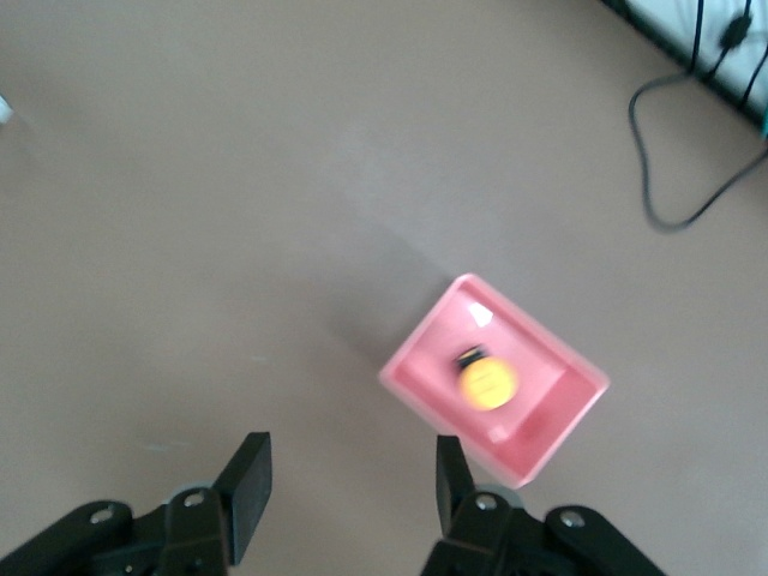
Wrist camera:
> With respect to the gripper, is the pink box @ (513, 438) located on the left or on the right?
right
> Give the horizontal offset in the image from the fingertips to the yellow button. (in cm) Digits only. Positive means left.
-9.1
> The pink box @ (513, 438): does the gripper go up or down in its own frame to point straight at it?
down
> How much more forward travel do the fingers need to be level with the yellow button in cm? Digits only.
19.0
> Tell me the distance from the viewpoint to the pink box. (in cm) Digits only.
42.7
